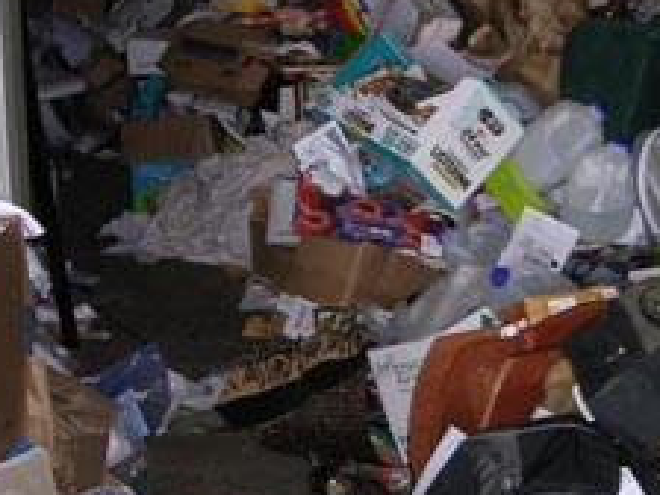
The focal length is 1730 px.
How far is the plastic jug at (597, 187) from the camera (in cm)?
453.5
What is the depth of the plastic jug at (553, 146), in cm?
462.1
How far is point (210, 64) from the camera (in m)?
5.887
